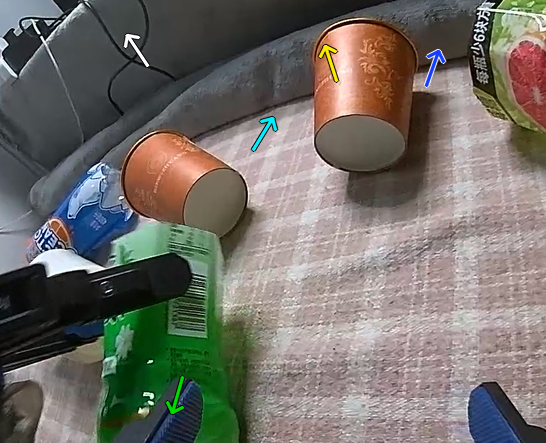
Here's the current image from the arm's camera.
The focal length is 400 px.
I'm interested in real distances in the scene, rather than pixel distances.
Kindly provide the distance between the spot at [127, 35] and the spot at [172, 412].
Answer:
Approx. 37.6 centimeters
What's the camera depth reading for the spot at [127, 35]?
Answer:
Approx. 35.3 centimeters
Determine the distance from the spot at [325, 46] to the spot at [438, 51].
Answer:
Approx. 8.7 centimeters
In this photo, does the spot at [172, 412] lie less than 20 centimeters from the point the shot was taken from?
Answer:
Yes
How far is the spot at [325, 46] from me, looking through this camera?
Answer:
Approx. 23.0 centimeters
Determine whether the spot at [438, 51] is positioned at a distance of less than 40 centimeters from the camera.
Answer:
Yes
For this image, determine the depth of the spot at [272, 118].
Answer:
Approx. 33.4 centimeters
